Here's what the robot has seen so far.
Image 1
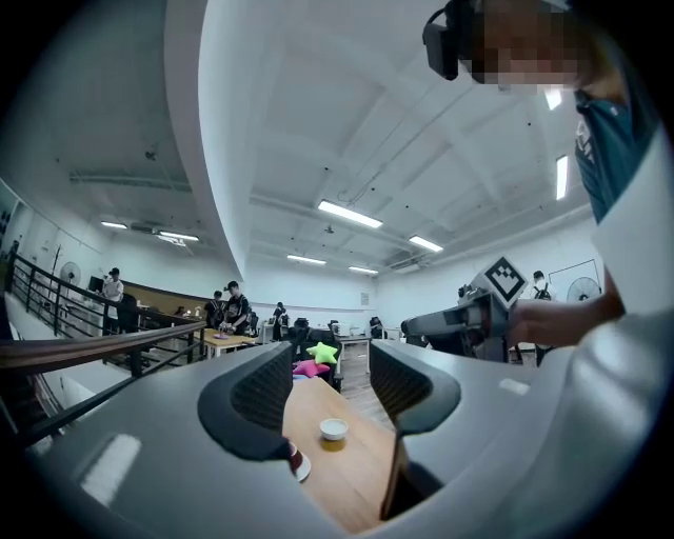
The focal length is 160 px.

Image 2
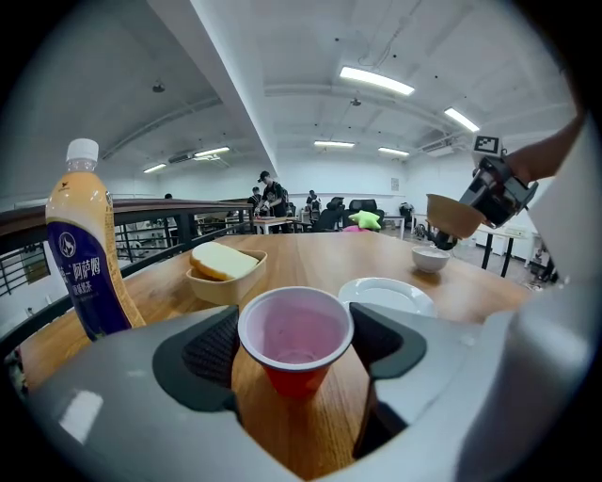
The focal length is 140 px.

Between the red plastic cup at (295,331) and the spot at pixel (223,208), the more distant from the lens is the spot at pixel (223,208).
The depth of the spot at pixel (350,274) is 1.0ft.
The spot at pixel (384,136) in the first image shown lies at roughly 6.6ft from the camera.
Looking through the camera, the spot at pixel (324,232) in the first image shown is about 15.3ft away.
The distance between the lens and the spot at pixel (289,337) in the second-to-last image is 7.3ft.
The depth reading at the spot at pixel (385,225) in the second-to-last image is 14.5ft.
